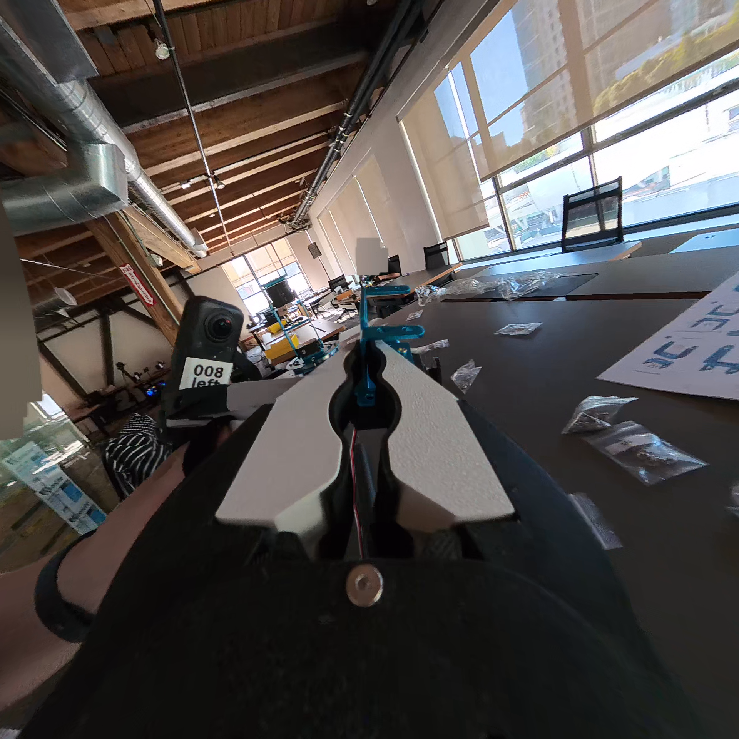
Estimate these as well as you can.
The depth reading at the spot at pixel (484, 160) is 4.07 meters.
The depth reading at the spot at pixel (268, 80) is 3.10 meters.
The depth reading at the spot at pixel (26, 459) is 2.63 meters.
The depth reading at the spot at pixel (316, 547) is 0.25 meters.
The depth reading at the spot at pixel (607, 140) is 2.93 meters.
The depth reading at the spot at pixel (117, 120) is 2.75 meters.
